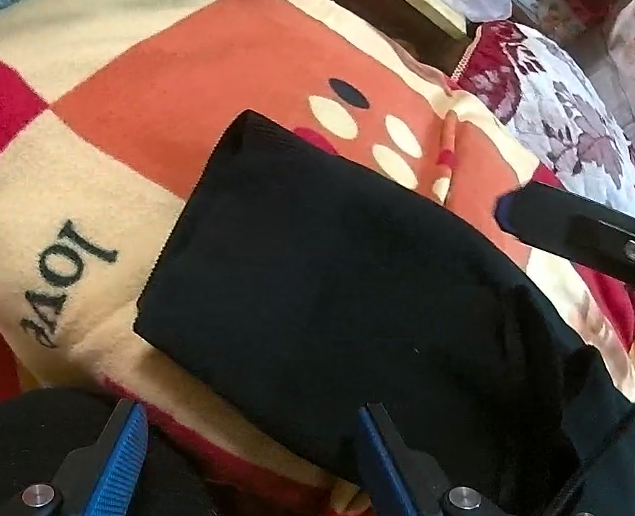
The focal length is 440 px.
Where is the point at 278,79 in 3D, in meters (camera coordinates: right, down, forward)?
(-0.021, -0.111, 0.258)

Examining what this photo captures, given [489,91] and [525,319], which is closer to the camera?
[525,319]

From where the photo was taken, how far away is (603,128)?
59.5 cm

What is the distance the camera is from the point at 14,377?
0.186m

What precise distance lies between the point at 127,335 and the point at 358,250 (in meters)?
0.086

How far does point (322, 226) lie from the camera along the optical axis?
160mm

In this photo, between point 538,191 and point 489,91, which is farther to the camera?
point 489,91

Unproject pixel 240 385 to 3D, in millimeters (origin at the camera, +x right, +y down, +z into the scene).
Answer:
(-23, 38, 127)

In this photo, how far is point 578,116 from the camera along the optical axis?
555 mm

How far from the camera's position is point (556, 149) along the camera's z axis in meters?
0.533

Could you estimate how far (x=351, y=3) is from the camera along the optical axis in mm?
688

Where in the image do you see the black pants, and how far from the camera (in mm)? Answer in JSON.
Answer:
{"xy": [327, 297], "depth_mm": 149}

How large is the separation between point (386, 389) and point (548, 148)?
1.733ft

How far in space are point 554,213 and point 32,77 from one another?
19.8 cm

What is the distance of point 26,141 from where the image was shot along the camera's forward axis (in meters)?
0.140

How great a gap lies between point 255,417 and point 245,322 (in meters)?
0.030

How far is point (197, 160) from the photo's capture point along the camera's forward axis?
0.189 meters

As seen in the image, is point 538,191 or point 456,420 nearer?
point 538,191
